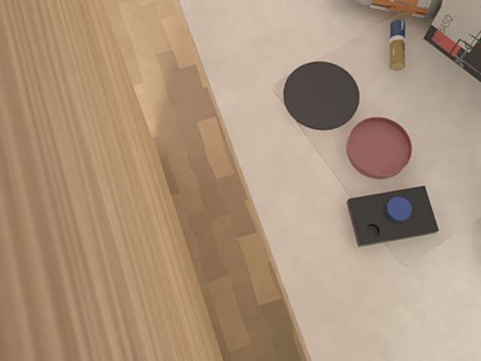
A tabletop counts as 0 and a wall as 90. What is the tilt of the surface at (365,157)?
Roughly 0 degrees.

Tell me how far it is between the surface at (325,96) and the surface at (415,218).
Roughly 0.20 m.

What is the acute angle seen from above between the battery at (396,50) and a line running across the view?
Roughly 84 degrees.

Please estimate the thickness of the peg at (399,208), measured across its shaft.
Roughly 0.03 m.

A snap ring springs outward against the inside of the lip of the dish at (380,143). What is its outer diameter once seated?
Roughly 0.08 m.

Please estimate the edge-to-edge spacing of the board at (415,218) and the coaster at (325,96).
Roughly 0.10 m.

